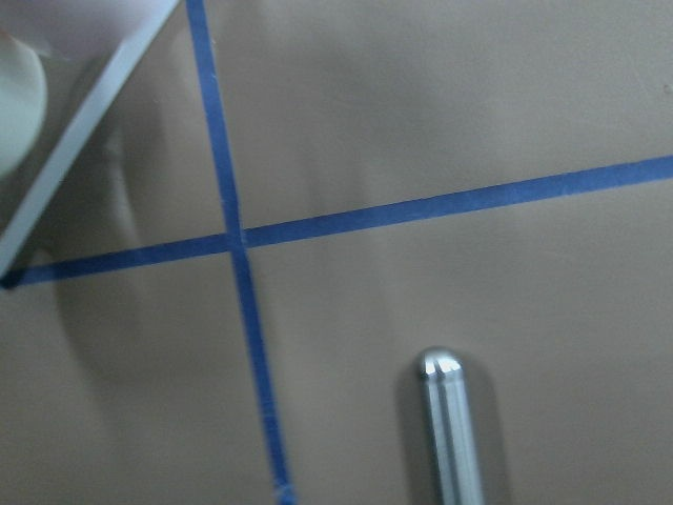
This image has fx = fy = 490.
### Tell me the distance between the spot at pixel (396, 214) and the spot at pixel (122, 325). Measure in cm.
approx. 16.4 centimeters

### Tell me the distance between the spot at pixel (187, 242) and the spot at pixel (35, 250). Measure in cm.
approx. 9.6 centimeters

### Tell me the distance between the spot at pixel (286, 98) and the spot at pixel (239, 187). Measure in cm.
approx. 5.1 centimeters

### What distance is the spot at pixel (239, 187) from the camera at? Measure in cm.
approx. 25.2 centimeters

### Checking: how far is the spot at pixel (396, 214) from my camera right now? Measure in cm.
approx. 23.6 centimeters

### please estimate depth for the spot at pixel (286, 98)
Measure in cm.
approx. 24.4 centimeters

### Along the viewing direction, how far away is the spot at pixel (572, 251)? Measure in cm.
approx. 22.1 centimeters

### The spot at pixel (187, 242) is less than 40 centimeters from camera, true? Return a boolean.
true

